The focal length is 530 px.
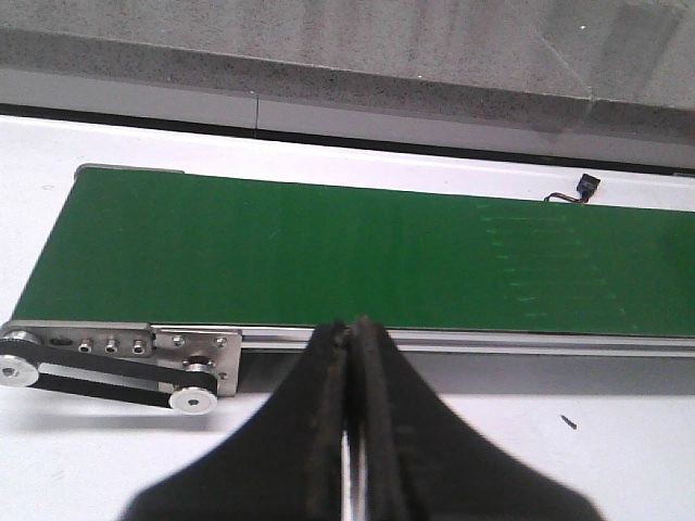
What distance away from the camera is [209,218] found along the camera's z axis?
39.1 cm

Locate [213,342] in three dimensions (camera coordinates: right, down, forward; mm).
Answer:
(-82, 64, 324)

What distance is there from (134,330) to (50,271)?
0.239ft

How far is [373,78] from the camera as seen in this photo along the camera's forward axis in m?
0.567

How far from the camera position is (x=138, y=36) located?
53.2 cm

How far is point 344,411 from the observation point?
0.091m

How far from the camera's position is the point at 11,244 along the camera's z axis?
432 mm

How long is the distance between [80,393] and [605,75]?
66.6 cm

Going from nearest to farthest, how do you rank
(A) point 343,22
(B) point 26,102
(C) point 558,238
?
(C) point 558,238 < (B) point 26,102 < (A) point 343,22

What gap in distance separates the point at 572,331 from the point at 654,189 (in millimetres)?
399

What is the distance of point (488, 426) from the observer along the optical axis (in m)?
0.383

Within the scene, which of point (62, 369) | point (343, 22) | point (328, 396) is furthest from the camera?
point (343, 22)

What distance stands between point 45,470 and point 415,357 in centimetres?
25.4

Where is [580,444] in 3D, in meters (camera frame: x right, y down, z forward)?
(0.165, 0.148, 0.383)

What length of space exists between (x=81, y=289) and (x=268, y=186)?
0.161 m

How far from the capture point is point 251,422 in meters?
0.069

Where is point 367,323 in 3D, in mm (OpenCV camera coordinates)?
(4, 18, 107)

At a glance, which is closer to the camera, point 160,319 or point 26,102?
point 160,319

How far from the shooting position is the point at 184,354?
0.327 m

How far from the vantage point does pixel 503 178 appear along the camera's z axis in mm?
631

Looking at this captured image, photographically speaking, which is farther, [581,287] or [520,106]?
[520,106]

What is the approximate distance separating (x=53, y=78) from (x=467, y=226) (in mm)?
439

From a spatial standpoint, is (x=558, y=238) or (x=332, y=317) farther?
(x=558, y=238)
